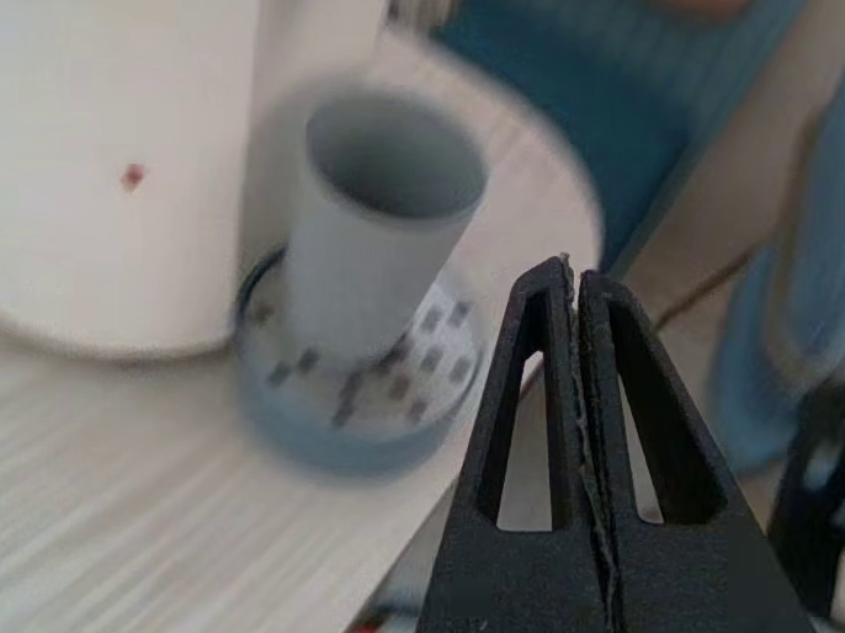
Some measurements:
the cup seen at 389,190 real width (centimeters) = 7
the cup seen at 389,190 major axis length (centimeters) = 12
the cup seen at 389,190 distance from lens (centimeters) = 36
